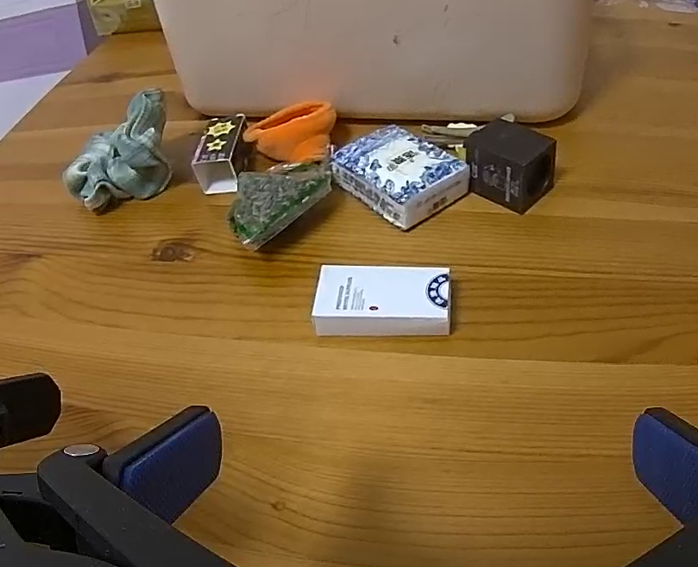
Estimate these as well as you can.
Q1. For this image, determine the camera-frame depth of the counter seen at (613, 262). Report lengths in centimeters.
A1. 29.2 centimeters

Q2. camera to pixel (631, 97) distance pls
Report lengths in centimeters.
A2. 40.1 centimeters

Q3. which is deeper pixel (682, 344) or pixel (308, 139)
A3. pixel (308, 139)

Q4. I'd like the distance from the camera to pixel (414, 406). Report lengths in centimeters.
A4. 25.2 centimeters

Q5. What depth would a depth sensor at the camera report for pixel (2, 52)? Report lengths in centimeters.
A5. 79.2 centimeters

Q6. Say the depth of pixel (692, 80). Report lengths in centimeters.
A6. 41.2 centimeters

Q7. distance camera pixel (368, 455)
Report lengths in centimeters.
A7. 23.9 centimeters

